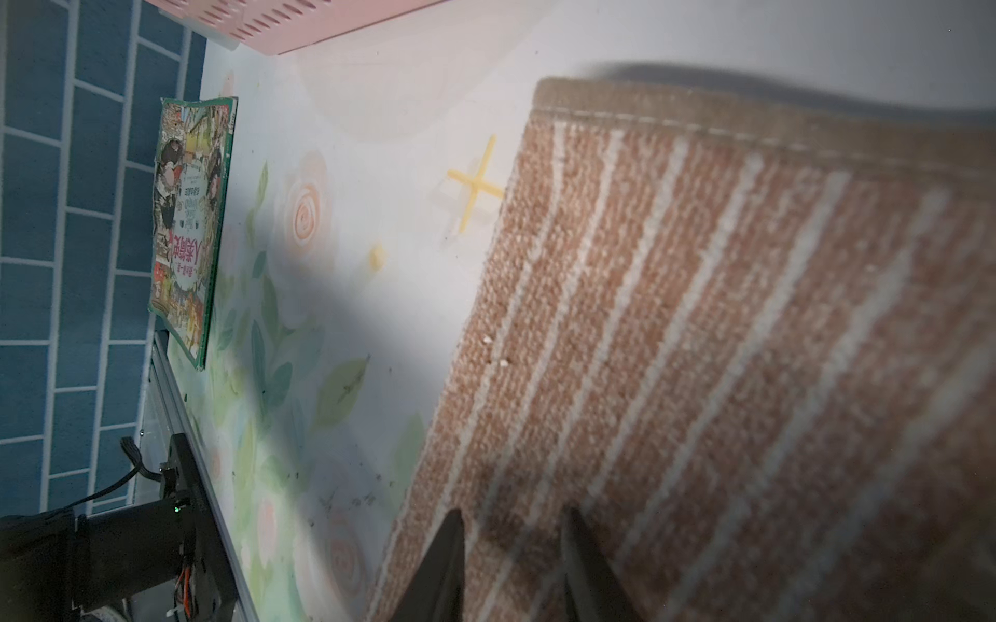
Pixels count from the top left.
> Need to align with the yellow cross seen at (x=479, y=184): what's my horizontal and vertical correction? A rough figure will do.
1 centimeter left, then 7 centimeters up.
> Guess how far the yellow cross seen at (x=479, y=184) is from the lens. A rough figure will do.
12 centimeters.
